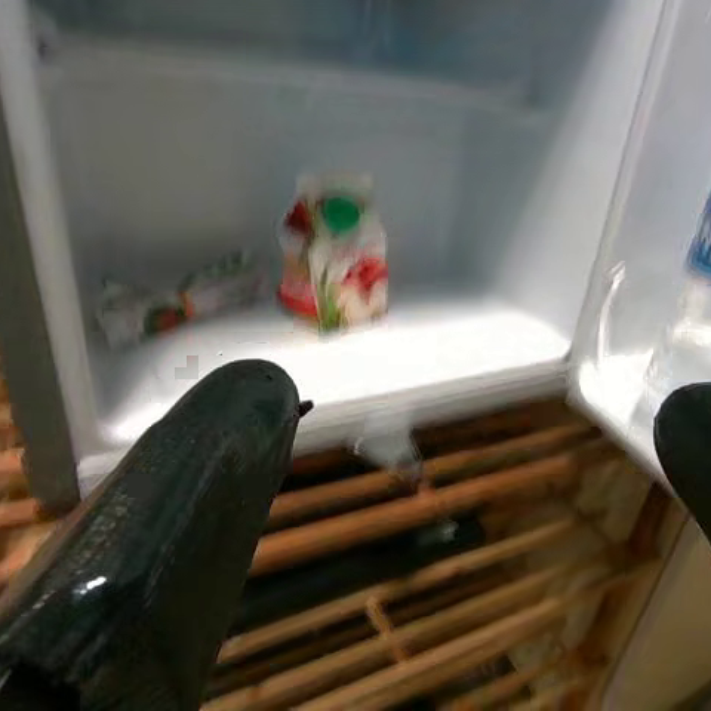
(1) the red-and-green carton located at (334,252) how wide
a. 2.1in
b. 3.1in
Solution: b. 3.1in
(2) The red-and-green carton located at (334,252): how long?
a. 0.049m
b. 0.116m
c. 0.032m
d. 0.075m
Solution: b. 0.116m
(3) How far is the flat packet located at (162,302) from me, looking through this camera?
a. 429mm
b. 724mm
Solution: a. 429mm
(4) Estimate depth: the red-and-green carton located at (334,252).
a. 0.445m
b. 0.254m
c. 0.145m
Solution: a. 0.445m
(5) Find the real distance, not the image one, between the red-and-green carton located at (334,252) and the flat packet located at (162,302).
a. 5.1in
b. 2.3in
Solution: a. 5.1in
